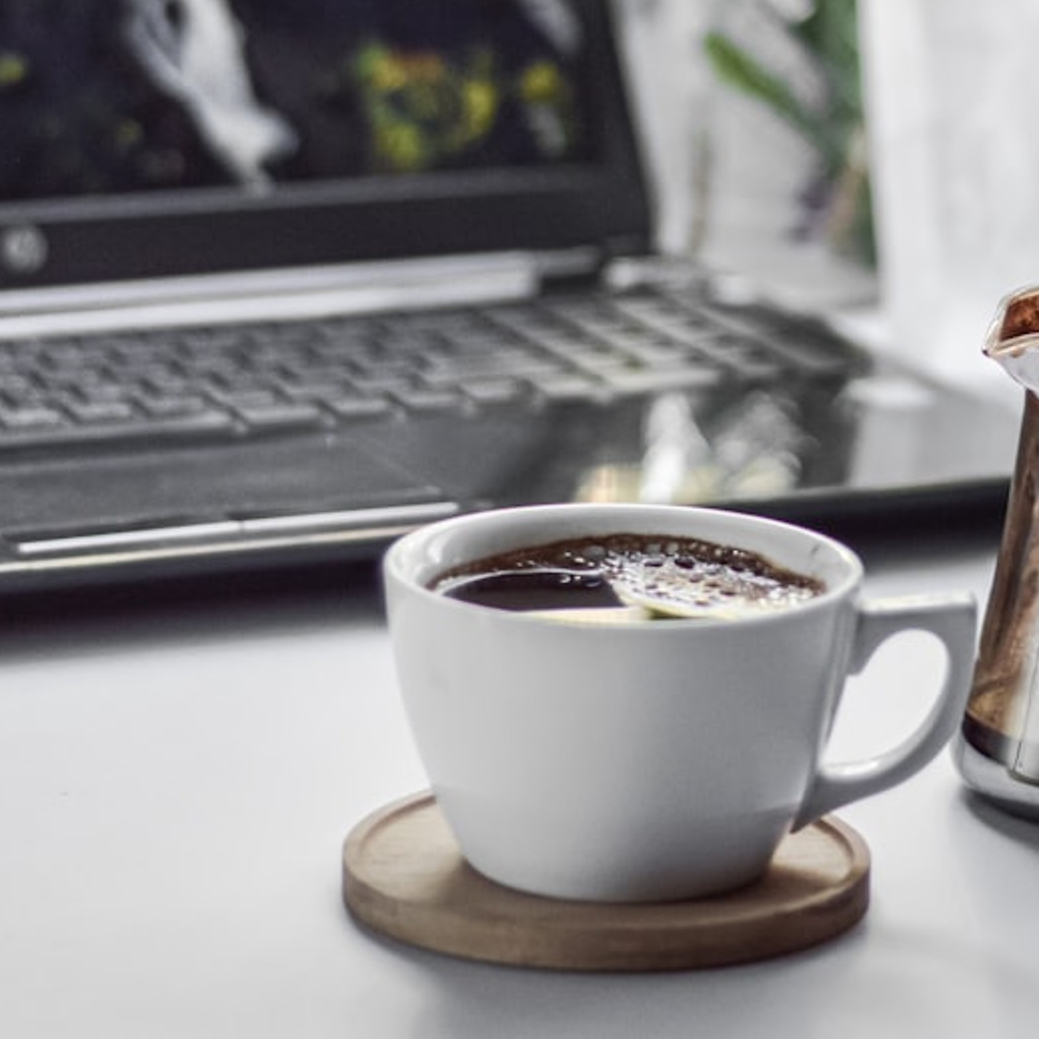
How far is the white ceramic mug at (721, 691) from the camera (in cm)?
90.0
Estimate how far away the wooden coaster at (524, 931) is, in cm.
90.5
